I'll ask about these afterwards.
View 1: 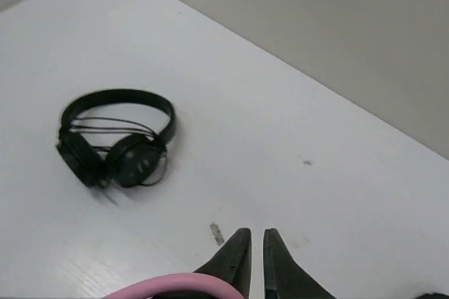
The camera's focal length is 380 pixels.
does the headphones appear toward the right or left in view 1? Left
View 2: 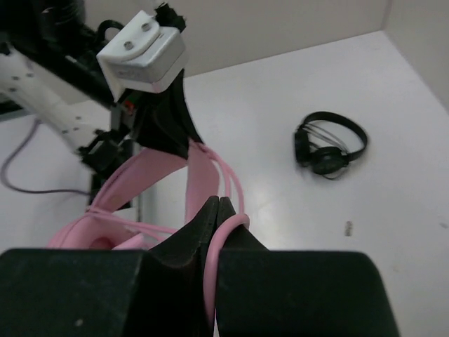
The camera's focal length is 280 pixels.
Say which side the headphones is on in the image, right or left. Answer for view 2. Right
